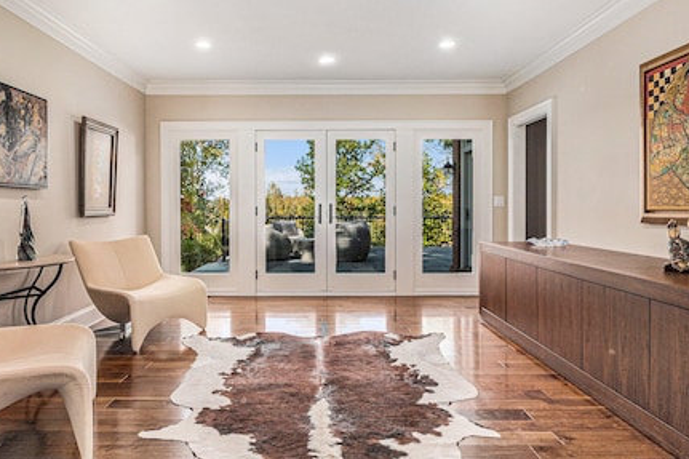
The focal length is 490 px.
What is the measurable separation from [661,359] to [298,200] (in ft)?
13.2

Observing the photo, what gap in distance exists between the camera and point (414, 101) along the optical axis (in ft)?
18.5

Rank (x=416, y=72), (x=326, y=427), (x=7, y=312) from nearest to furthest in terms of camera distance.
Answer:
(x=326, y=427), (x=7, y=312), (x=416, y=72)

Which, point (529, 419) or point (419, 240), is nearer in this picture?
point (529, 419)

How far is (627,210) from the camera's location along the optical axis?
11.4 ft

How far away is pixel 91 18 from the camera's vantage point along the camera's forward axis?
3522 millimetres

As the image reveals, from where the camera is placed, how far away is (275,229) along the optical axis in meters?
5.71

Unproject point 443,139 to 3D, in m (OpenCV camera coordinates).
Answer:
(1.15, -1.06, 5.71)

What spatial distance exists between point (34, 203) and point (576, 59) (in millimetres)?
4434

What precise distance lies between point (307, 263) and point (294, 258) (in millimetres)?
162

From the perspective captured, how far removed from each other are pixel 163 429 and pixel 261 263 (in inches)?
133

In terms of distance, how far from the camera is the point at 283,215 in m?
5.69

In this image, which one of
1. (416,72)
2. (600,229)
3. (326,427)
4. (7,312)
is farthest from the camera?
(416,72)

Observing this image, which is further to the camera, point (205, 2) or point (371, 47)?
point (371, 47)

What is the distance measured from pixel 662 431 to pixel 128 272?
3.65 m

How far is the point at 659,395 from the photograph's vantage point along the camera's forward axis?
2.31m

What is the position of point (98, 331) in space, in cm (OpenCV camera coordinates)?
(-212, 87, 413)

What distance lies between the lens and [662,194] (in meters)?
3.09

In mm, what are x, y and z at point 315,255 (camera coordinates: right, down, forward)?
(-352, 290, 5752)

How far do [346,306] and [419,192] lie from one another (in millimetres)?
1587

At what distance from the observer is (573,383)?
120 inches

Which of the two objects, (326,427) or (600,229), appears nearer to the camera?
(326,427)

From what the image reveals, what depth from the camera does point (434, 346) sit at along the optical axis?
381 cm
